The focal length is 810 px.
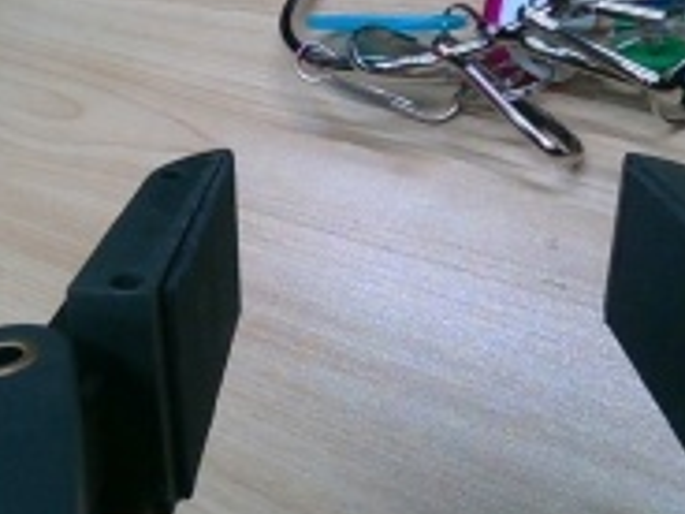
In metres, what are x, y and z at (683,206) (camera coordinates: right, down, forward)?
(0.037, -0.006, 0.087)

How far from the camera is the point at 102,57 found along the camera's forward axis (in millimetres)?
233

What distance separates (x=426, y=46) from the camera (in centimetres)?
17.5

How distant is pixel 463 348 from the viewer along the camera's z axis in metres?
0.15

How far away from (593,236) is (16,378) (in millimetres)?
117

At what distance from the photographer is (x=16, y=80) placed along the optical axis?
0.24m

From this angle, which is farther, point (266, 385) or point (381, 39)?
point (381, 39)

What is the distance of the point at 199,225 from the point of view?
8.7 cm

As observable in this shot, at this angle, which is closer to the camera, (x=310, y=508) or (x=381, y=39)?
(x=310, y=508)

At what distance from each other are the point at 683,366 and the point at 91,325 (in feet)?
0.20

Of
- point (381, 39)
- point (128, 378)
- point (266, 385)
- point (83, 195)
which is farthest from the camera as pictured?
point (83, 195)

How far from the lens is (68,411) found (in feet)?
0.21

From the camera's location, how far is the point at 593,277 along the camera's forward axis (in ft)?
0.49

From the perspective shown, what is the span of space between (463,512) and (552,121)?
8.1cm

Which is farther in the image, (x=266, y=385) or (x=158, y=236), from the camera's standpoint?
(x=266, y=385)

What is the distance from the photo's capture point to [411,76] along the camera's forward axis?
0.17 m

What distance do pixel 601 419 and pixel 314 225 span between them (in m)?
0.07

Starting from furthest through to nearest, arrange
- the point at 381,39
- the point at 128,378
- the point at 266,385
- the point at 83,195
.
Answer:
1. the point at 83,195
2. the point at 381,39
3. the point at 266,385
4. the point at 128,378

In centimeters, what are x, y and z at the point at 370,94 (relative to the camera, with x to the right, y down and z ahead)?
(0.7, -4.0, 19.4)

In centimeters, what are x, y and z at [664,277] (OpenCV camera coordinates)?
(3.6, 0.2, 9.0)

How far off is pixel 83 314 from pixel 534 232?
4.19 inches

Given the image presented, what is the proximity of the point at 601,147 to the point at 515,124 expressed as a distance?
2.0 cm

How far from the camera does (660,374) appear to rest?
9.2cm
